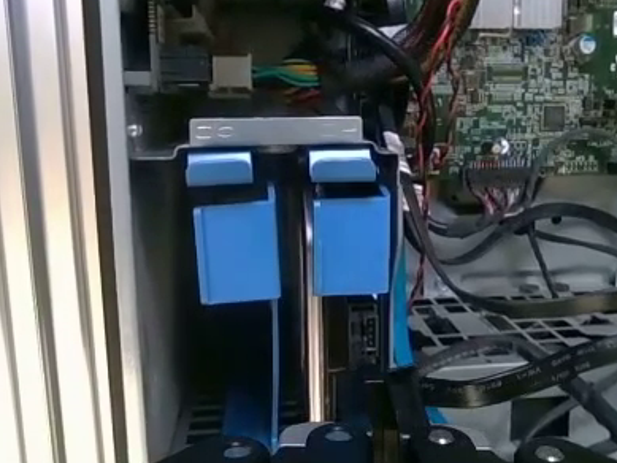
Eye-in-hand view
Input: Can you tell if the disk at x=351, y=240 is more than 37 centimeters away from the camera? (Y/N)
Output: N.
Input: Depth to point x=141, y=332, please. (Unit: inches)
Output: 6.3 inches.
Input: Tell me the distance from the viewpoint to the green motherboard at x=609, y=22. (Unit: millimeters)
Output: 297 millimeters.
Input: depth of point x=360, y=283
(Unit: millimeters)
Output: 168 millimeters.
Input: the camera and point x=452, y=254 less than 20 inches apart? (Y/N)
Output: Y.
